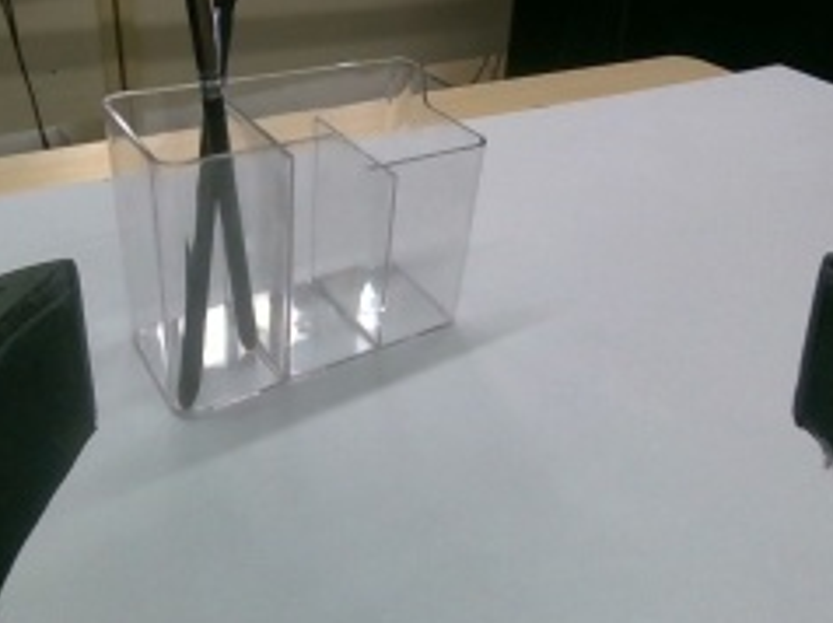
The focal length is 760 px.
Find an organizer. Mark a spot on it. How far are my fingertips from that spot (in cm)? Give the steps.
Where the fingertips would meet: at (438, 281), depth: about 11.2 cm
Organizer: at (348, 176), depth: about 25.3 cm
Forward = object depth - fingertip depth = 25.3 - 11.2 = 14.1 cm
Right of the fingertips: about -1.7 cm
Down from the fingertips: about -2.6 cm
Total distance = sqrt(forward^2 + right^2 + down^2) = sqrt(14.1^2 + (-1.7)^2 + (-2.6)^2) = 14.4 cm
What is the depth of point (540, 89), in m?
0.651
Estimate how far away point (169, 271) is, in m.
0.235
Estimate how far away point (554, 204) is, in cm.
42.7
